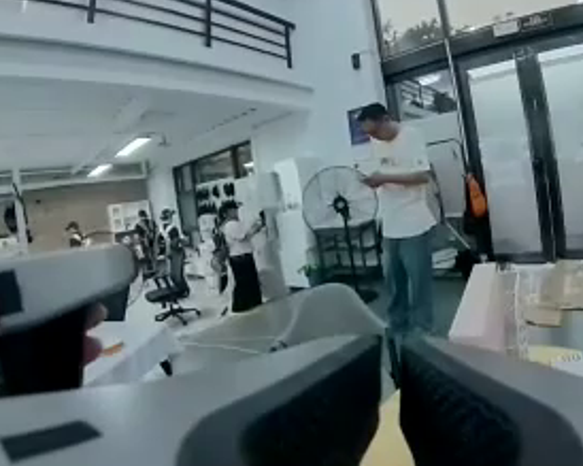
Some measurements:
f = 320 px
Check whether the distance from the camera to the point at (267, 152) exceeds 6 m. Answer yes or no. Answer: No
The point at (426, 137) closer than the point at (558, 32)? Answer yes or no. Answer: No
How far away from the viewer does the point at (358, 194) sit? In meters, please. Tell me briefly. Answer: Close to 3.23 m.
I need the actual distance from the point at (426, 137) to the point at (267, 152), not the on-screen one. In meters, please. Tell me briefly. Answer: About 2.36 m.
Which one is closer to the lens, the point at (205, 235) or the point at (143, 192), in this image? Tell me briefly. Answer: The point at (205, 235) is closer to the camera.
